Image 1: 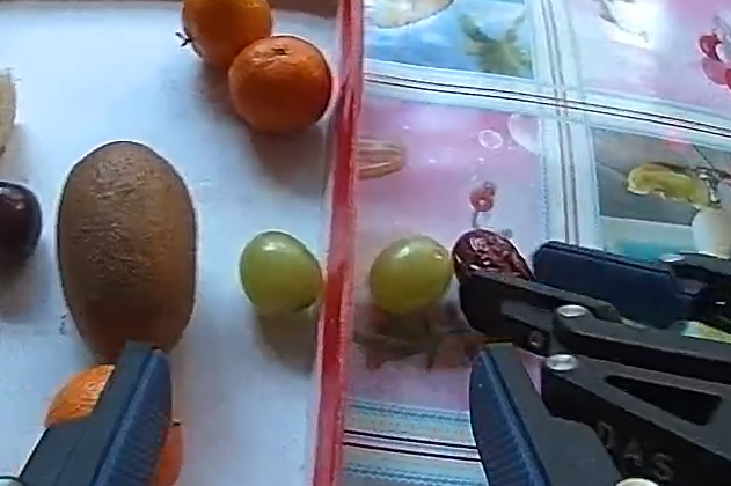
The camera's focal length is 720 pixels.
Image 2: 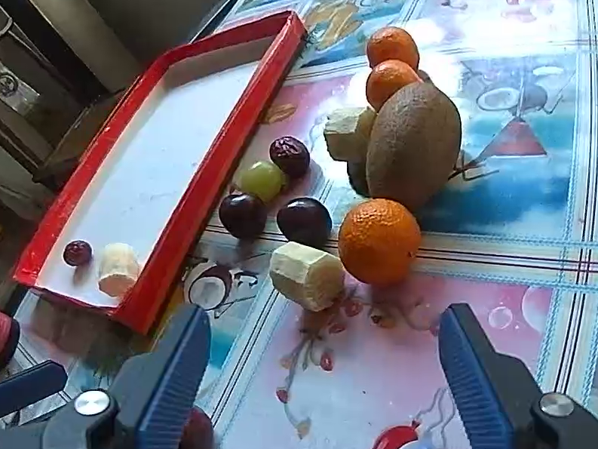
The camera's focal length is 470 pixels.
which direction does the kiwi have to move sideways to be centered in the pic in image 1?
Right.
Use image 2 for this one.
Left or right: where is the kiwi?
Right.
